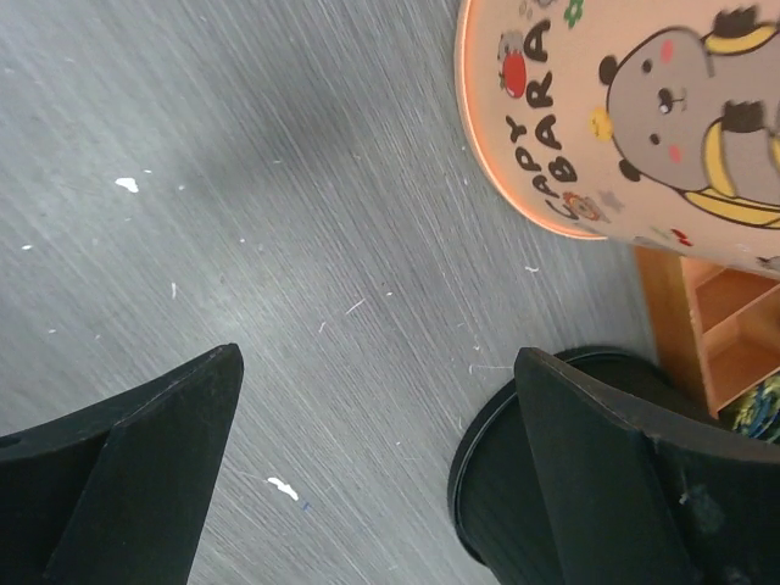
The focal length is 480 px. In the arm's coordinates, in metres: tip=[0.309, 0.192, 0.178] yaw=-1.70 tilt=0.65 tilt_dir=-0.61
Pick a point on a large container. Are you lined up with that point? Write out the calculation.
Large container: at (622, 121)
Going straight down, the gripper lands at: (292, 249)
Offset right in the image ≈ 0.113 m
Offset up in the image ≈ 0.072 m
Image right, in the arm's axes = (cos(yaw), sin(yaw)) = (cos(-1.70), sin(-1.70)) = (-0.129, -0.992)
Image up, in the arm's axes = (-sin(yaw), cos(yaw)) = (0.992, -0.129)
Move = offset right × image right + offset up × image up = 0.113 × (-0.129, -0.992) + 0.072 × (0.992, -0.129) = (0.057, -0.121) m
Target = tip + move = (0.309, 0.192) + (0.057, -0.121) = (0.366, 0.071) m
Length of the move = √(0.057² + (-0.121)²) = 0.134 m
Lined up (within 0.02 m)? 0.134 ≥ 0.02, so no
